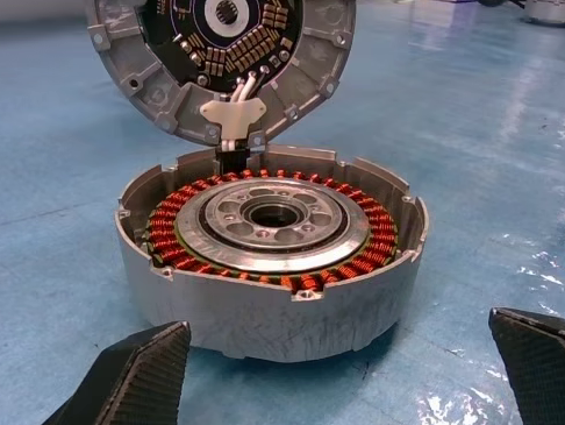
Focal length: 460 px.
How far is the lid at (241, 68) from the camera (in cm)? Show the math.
Real size ~ 8.0 cm
Opposite edges: (106, 68), (342, 68)
Size in pixels = 342 - 106 = 236 px
Depth = focal length * real size / size in pixels = 460 * 8.0 / 236 = 15.6 cm
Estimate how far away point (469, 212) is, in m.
0.203
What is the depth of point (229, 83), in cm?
16.0
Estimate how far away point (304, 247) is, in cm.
12.7
